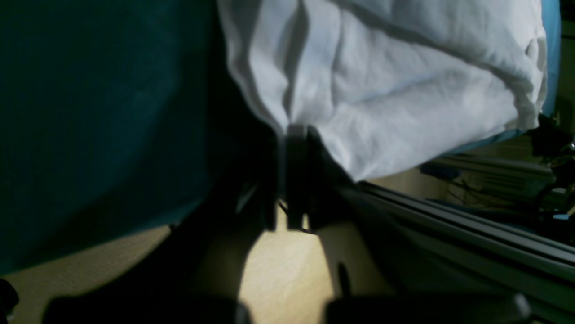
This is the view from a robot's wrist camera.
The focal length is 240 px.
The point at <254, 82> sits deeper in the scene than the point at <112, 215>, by 0.020 m.
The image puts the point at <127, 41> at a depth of 0.080 m.
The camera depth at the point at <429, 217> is 0.311 m.
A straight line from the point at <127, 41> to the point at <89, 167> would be 0.044 m long.
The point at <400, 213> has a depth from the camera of 0.328 m.
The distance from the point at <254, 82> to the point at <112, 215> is 0.076 m.
